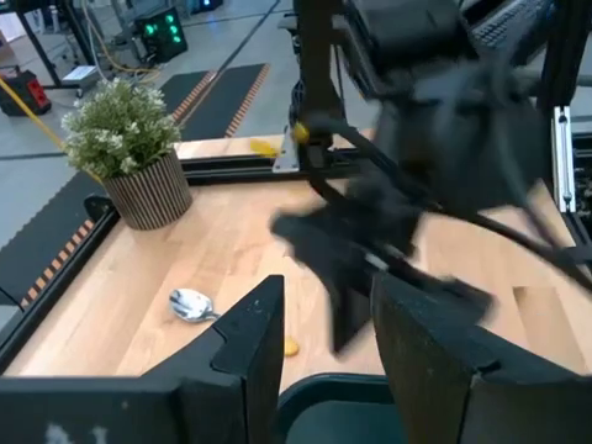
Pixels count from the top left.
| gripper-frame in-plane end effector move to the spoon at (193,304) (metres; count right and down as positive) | (-0.142, 0.218) |
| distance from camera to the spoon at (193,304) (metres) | 0.521 |
